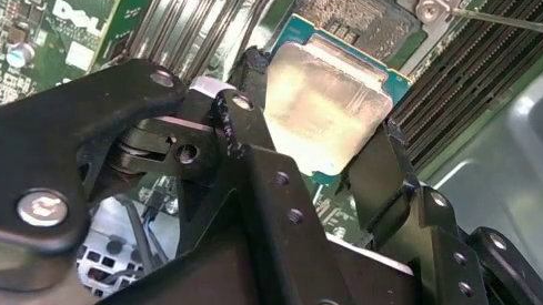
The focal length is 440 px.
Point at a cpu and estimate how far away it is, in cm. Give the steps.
Pixel: (323, 108)
Edge pixels: (267, 70), (371, 135)
Apparent size = √((371 - 267)² + (135 - 70)²) = 123 px
Physical size ≈ 4.1 cm
Depth = focal length · physical size / apparent size = 440 · 4.1 / 123 = 14.7 cm
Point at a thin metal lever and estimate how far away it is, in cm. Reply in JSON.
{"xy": [534, 26], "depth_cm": 18.5}
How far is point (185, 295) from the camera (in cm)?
6.2
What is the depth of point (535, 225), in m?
0.175
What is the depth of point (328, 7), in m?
0.185
